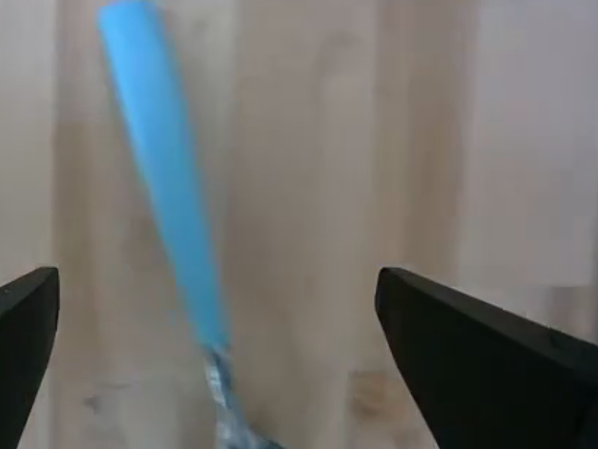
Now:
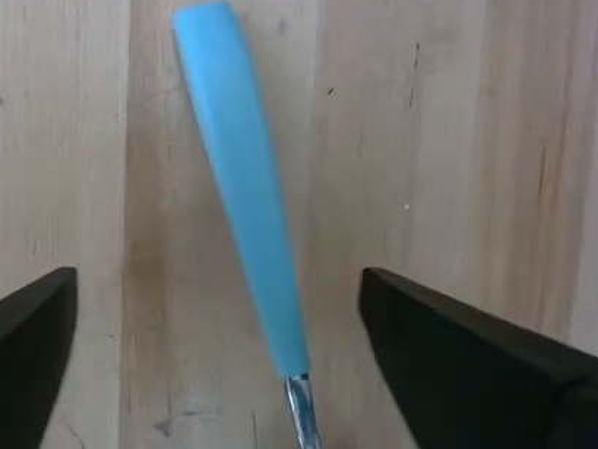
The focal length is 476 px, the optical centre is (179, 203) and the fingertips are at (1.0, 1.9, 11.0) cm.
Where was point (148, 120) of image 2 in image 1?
[76, 114]
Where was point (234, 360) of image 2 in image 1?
[160, 338]
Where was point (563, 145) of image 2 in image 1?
[448, 137]
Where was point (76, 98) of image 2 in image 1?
[5, 90]
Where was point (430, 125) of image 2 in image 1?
[333, 118]
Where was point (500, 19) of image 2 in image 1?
[388, 22]
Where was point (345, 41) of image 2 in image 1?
[256, 41]
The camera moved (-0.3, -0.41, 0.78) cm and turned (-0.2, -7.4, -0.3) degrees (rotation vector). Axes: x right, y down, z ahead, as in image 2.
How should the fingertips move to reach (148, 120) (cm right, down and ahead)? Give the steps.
Same point in image 1: (76, 114)
Lens distortion: small
Without the rotation = (76, 114) rotated by (0.2, 7.4, 0.3) degrees = (139, 114)
Shift in x = 139 − 148 = -9 px, too small to triangulate
Estimated depth ≈ 11.4 cm
Right of the camera = (x − centre x) × depth / focal length = (148 − 179) × 11.4 / 476 = -0.7 cm
Down from the camera = (y − centre y) × depth / focal length = (120 − 203) × 11.4 / 476 = -2.0 cm
From the fingertips = (right, down, depth) − fingertips = (-0.7, -2.0, 11.4) − (1.0, 1.9, 11.0) = (-1.7, -3.9, 0.4) cm
Is that point where the fingertips would close? no
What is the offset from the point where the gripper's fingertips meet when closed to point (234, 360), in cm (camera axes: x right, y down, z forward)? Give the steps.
Same point in image 1: (160, 338)
Lens distortion: small
Without the rotation = (160, 338) rotated by (0.2, 7.4, 0.3) degrees = (221, 337)
Shift in y = 337 − 360 = -23 px
Pixels from centre = 337 − 203 = 134 px
Depth = (focal length × move down − pixels from centre × move ahead) / shift = (476 × (-0.41) − 134 × 0.78) / (-23) = (-195.16 − 104.52) / (-23) = -299.68 / (-23) = 13.0 cm
Right of the camera = (x − centre x) × depth / focal length = (234 − 179) × 13.0 / 476 = 1.5 cm
Down from the camera = (y − centre y) × depth / focal length = (360 − 203) × 13.0 / 476 = 4.3 cm
From the fingertips = (right, down, depth) − fingertips = (1.5, 4.3, 13.0) − (1.0, 1.9, 11.0) = (0.5, 2.4, 2.0) cm
Is that point where the fingertips would close? no
